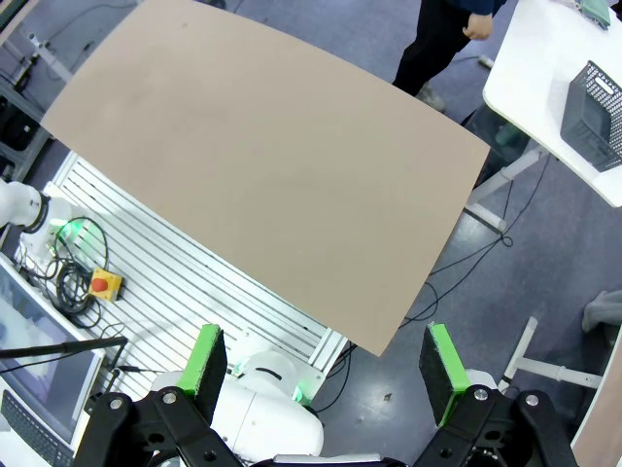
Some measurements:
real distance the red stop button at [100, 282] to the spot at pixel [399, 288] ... 29.1 inches
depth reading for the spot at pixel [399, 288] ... 29.8 inches
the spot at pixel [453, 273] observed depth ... 65.2 inches
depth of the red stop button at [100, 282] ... 31.2 inches
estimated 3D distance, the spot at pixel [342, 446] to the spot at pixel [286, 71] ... 63.3 inches
